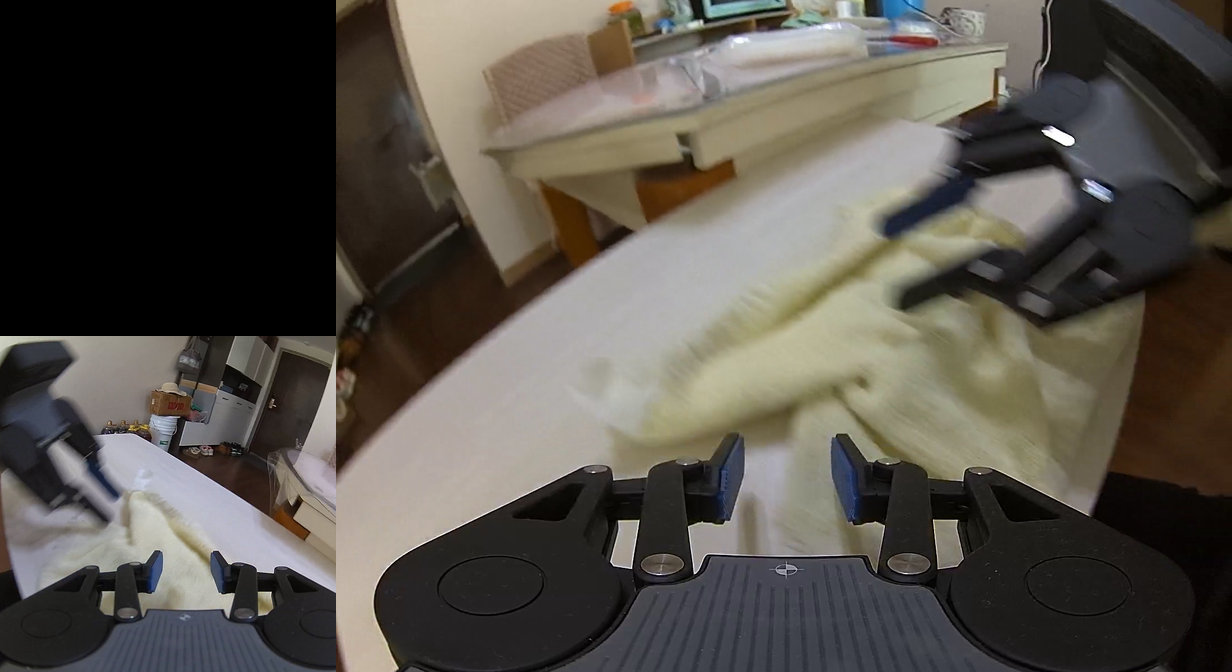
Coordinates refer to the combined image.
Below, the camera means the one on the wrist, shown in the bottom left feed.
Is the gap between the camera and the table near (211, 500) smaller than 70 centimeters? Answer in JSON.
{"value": true}
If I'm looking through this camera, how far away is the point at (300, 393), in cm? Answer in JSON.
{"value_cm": 228.5}
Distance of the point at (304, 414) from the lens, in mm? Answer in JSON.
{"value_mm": 2332}
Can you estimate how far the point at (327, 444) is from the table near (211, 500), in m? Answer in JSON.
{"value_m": 1.549}
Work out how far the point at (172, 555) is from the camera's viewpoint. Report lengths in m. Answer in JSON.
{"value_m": 0.222}
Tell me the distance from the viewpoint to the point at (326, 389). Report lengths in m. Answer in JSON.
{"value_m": 1.056}
